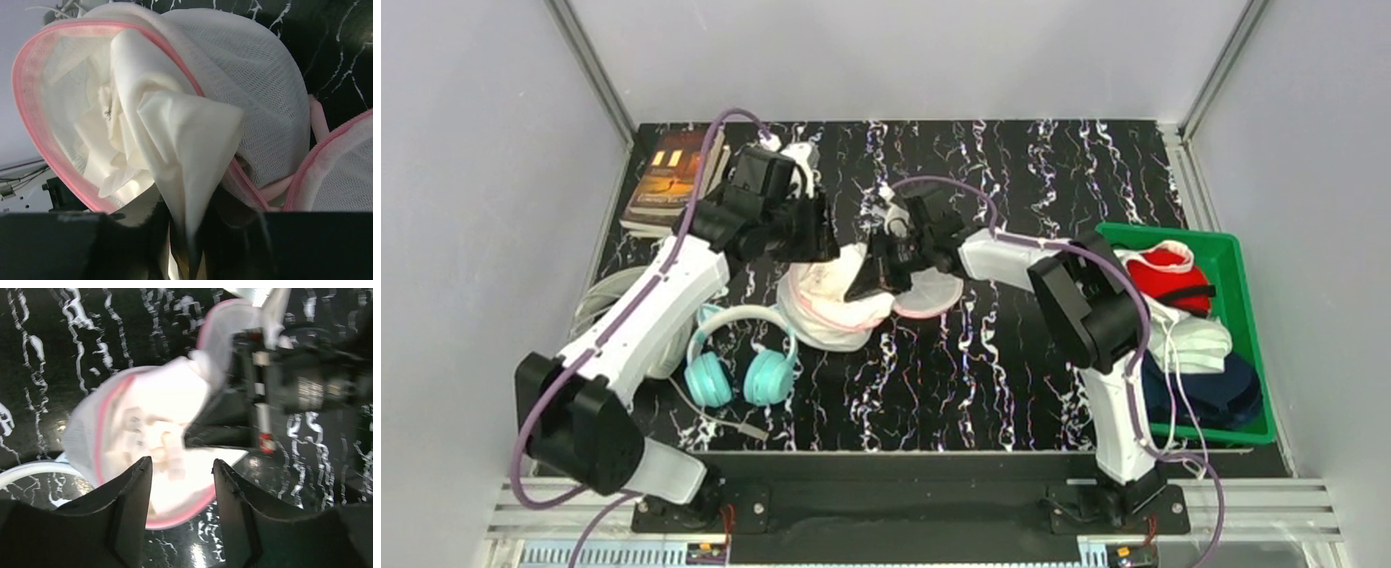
Question: Depth of pixel <220, 448> minus depth of pixel <274, 425> (centimeters)? Number only.
Answer: 4.6

Question: how far between pixel <220, 448> and pixel <264, 318>
[centimeters] Number only.
Answer: 12.5

Question: Next, the distance between pixel <274, 326> and pixel <34, 309>. [centimeters] Number only.
Answer: 24.9

Question: whether pixel <303, 303> is farther from the viewer than pixel <34, 309>
True or false?
Answer: True

Question: Is pixel <355, 327> or pixel <274, 326> the nearer one?
Answer: pixel <274, 326>

Question: Estimate the camera's range to pixel <264, 318>. [centimeters] Number only.
Answer: 18.1

